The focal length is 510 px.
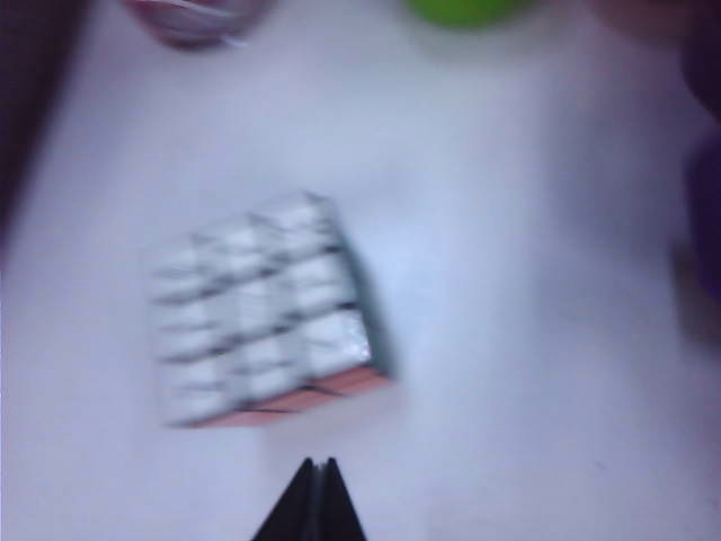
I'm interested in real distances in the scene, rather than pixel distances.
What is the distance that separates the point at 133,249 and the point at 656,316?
8.62 inches

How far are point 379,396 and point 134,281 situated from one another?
0.403 feet

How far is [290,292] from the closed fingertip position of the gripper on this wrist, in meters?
0.065

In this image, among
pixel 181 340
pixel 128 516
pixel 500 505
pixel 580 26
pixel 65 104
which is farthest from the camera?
pixel 65 104

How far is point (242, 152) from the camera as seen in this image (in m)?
0.241

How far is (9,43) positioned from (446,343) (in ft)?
0.874

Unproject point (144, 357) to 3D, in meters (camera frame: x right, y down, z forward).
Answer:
(-0.095, 0.038, 0.220)

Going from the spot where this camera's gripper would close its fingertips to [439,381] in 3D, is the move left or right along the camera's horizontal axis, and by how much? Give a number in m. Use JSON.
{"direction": "right", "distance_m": 0.036}

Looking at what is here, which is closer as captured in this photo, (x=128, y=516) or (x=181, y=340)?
(x=181, y=340)

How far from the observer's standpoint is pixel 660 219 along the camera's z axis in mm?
194

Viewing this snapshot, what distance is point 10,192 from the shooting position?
25.1cm

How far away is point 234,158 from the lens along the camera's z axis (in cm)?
24.1

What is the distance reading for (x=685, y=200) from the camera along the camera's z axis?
19.5 centimetres

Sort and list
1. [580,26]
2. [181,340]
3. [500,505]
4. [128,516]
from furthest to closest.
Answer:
[580,26] > [128,516] > [500,505] > [181,340]

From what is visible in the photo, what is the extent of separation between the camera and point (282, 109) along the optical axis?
244mm

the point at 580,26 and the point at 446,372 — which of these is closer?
the point at 446,372

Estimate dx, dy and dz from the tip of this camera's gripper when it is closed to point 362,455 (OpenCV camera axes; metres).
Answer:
(0.007, 0.032, 0.094)

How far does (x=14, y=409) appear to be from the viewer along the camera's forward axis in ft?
0.737

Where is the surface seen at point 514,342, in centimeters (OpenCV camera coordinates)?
(5.5, 2.7, 19.1)

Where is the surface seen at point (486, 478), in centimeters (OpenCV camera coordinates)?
(4.2, 7.3, 18.0)

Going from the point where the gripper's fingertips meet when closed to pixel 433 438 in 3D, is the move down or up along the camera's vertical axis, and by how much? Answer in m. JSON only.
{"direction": "down", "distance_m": 0.025}

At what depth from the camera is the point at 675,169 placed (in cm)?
19.9

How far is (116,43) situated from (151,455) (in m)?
0.215

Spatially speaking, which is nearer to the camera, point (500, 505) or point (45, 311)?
point (500, 505)

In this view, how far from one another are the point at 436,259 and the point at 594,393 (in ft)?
0.246

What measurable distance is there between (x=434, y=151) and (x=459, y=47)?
0.053 metres

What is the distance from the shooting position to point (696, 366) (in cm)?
17.7
